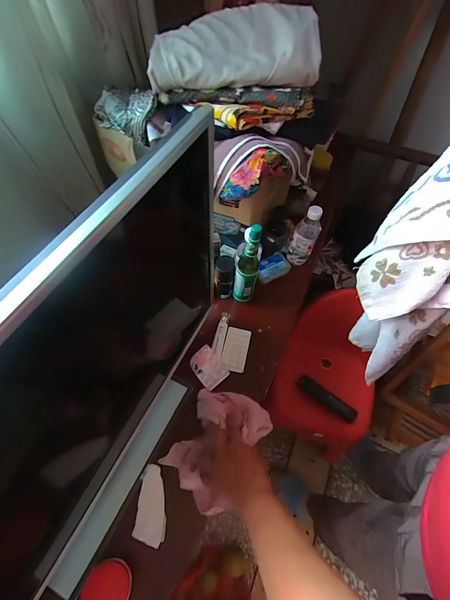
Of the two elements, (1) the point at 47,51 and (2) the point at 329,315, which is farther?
(2) the point at 329,315

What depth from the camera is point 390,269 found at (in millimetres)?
397

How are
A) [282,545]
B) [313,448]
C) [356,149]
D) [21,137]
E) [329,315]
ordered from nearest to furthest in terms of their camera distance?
[282,545] < [21,137] < [329,315] < [356,149] < [313,448]

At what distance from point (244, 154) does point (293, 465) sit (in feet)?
3.538

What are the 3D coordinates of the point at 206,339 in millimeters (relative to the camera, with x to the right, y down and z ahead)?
(-45, 94, 703)

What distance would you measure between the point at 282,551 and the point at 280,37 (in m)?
0.751

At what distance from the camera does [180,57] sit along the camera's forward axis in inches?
19.59

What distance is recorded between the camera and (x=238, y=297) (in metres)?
0.711

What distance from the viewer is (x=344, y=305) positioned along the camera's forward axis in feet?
2.981

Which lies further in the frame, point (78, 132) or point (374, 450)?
point (374, 450)

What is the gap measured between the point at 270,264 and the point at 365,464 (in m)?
0.877

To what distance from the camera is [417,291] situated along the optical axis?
38.7 centimetres

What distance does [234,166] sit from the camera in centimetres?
52.5

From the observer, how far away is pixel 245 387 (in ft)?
2.121

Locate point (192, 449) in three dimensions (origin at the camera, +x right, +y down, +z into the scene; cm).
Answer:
(-5.9, 27.2, 53.3)

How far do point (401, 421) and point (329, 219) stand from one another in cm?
83.1

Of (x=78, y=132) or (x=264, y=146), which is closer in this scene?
(x=264, y=146)

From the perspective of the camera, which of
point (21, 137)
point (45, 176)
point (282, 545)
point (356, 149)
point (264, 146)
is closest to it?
point (282, 545)

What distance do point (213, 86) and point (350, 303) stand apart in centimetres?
67.9

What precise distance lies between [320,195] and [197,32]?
0.721 metres

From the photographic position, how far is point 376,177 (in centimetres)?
108.6

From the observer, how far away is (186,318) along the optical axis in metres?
0.687

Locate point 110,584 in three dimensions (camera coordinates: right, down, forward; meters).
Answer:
(-0.170, 0.421, 0.432)
